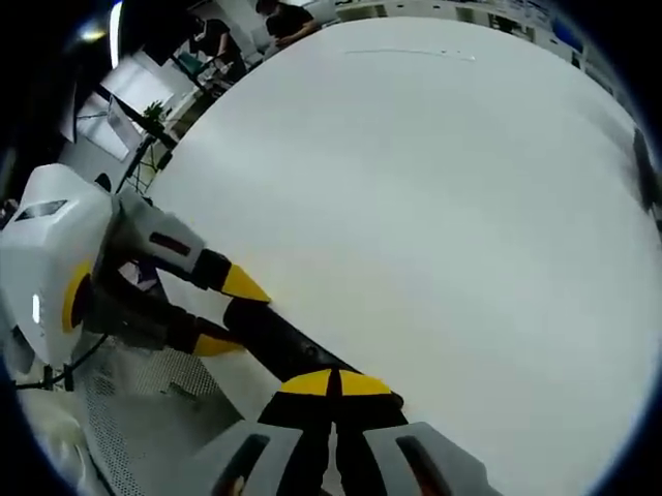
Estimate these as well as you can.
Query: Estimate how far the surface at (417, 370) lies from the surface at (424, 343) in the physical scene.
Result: Around 1.8 centimetres
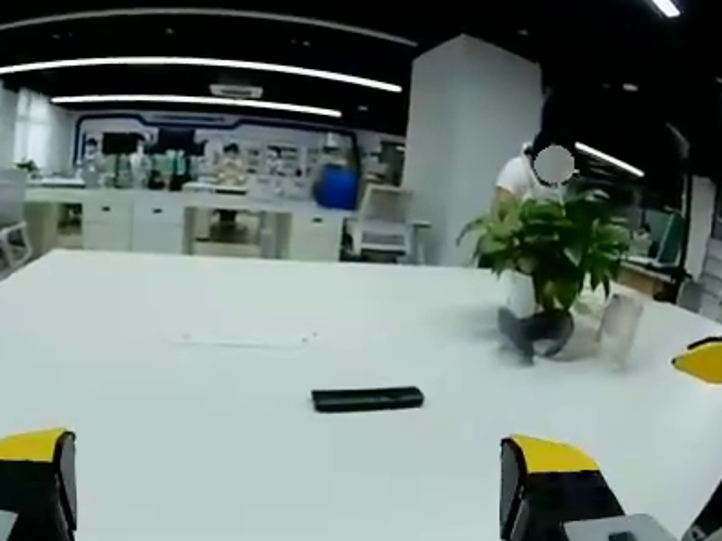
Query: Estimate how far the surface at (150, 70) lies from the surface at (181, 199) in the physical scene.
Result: Around 259.5 centimetres
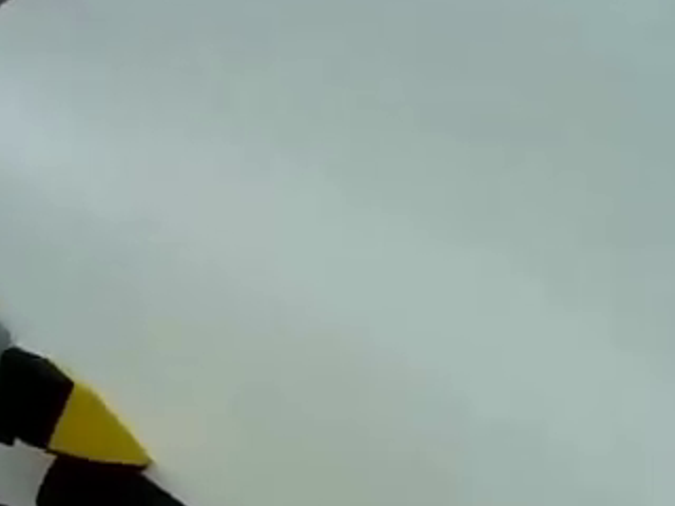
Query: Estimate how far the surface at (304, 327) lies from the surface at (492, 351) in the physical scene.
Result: Around 6.6 centimetres
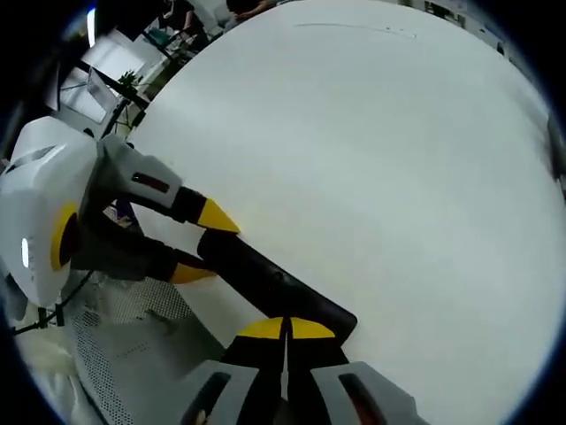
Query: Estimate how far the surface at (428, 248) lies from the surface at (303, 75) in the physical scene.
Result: Around 24.5 centimetres
